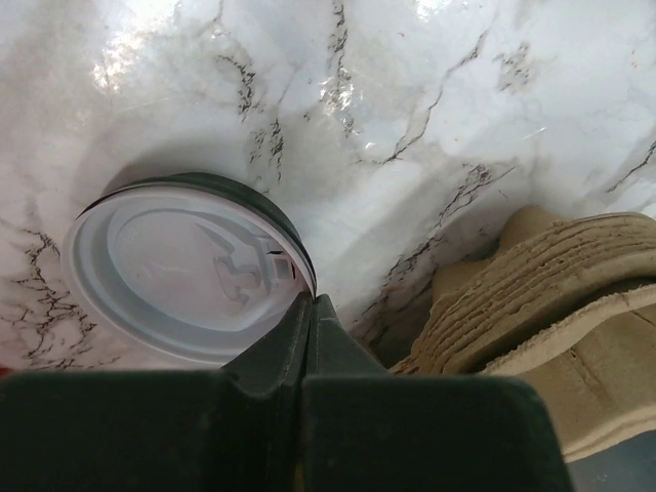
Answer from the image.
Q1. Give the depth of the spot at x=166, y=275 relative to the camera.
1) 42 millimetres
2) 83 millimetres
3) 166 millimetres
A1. 3

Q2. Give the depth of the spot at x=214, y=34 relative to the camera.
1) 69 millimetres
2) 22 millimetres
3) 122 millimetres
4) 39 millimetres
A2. 3

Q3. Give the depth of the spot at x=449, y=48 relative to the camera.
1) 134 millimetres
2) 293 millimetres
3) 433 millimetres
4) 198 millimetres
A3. 1

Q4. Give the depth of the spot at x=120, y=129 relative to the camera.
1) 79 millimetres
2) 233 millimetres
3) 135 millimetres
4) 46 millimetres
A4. 3

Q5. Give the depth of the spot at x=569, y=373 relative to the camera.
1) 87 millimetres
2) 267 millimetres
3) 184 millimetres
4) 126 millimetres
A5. 3

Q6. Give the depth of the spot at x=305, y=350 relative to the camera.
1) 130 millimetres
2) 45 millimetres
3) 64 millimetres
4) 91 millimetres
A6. 4

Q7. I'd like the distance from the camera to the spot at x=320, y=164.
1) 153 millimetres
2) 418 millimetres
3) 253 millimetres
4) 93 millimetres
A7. 1

